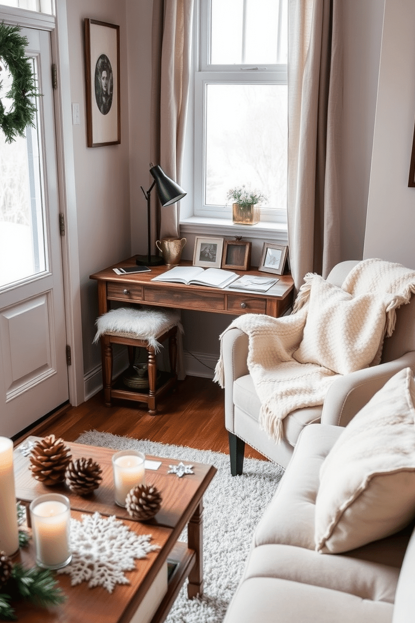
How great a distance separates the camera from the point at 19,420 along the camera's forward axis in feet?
9.85

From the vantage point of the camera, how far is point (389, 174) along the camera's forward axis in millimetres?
2841

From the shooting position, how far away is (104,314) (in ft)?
11.2

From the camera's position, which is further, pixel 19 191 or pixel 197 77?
pixel 197 77

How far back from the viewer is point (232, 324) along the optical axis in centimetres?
269

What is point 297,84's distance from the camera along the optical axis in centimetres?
319

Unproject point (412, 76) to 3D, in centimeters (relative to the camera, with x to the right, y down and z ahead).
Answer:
(86, -98, 270)

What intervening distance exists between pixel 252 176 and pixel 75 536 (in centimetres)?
256

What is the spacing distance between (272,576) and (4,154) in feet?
6.69

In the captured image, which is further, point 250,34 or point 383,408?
point 250,34

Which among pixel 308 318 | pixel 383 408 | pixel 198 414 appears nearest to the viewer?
pixel 383 408

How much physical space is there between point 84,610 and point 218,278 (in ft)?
7.03

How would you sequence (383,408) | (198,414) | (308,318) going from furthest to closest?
(198,414), (308,318), (383,408)

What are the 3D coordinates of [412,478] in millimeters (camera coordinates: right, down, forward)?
(421, 344, 1333)

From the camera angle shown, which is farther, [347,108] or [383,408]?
[347,108]

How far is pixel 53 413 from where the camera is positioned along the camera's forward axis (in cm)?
328

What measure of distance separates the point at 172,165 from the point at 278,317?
103cm

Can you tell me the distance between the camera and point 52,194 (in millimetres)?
3044

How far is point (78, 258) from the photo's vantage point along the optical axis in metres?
3.31

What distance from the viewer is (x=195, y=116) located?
146 inches

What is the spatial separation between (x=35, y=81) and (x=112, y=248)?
1.16 meters

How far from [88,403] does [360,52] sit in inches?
89.1

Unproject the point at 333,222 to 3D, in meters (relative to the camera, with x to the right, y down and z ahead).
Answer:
(0.63, -0.44, 3.20)
